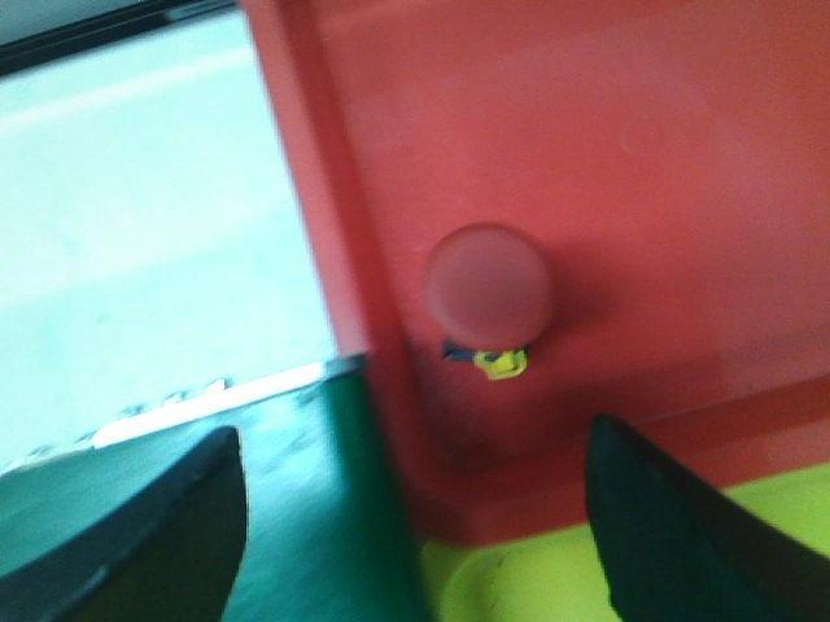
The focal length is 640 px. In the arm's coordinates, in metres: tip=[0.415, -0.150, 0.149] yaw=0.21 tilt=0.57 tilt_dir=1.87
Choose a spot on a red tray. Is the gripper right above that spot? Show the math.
Red tray: pixel (646, 135)
Going straight down, the gripper lands at: (445, 450)
Error right in the image ~ 0.084 m
Error up in the image ~ 0.121 m
Image right, in the arm's axes = (cos(yaw), sin(yaw)) = (cos(0.21), sin(0.21)) = (0.978, 0.208)
Image up, in the arm's axes = (-sin(yaw), cos(yaw)) = (-0.208, 0.978)
Move = error right * image right + error up * image up = 0.084 * (0.978, 0.208) + 0.121 * (-0.208, 0.978) = (0.057, 0.136) m
Target = tip + move = (0.415, -0.150) + (0.057, 0.136) = (0.472, -0.014) m
Length of the move = sqrt(0.057**2 + 0.136**2) = 0.147 m
Lined up (within 0.02 m)? 0.147 >= 0.02, so no
